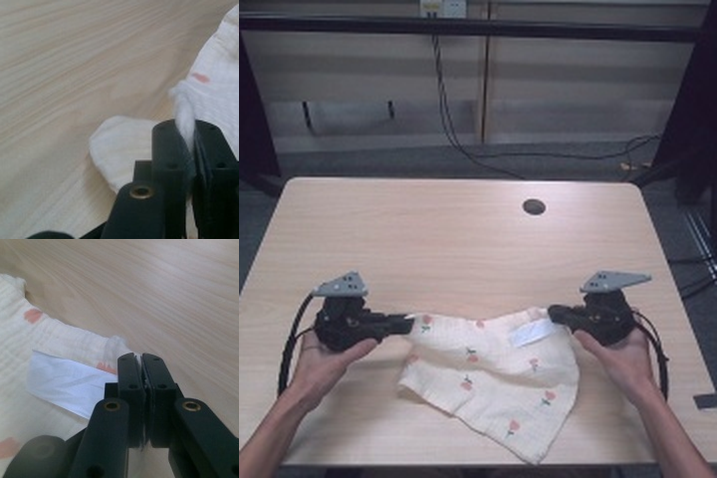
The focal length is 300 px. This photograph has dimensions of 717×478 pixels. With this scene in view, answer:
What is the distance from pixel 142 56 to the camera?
267 mm

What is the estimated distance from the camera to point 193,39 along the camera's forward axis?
304 mm

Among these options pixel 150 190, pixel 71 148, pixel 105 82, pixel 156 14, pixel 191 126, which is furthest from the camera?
pixel 156 14

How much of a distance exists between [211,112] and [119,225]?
0.155 meters

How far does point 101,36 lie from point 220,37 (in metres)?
0.106

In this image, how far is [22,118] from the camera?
0.651ft

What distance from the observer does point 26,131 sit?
0.193 meters

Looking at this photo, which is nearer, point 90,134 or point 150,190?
point 150,190

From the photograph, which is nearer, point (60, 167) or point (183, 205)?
point (183, 205)

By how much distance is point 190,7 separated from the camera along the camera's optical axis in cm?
34.9

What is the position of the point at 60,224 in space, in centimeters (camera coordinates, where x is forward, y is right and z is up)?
(15.9, -3.0, -5.5)

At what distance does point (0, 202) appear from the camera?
16.1 centimetres

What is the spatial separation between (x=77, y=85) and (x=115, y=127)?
53 millimetres

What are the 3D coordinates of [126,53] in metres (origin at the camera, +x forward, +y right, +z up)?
(0.264, 0.007, 0.058)

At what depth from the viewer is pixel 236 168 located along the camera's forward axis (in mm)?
75

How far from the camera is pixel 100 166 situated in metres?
0.176

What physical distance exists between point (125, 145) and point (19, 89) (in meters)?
0.085

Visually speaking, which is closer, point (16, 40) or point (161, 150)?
point (161, 150)

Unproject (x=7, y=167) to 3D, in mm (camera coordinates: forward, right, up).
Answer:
(175, -62, -27)

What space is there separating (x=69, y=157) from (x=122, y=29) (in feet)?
0.503

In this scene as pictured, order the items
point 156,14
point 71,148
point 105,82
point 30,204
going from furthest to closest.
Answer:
point 156,14, point 105,82, point 71,148, point 30,204

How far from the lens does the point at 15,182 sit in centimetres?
17.0

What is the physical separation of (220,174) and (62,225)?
10.9 centimetres
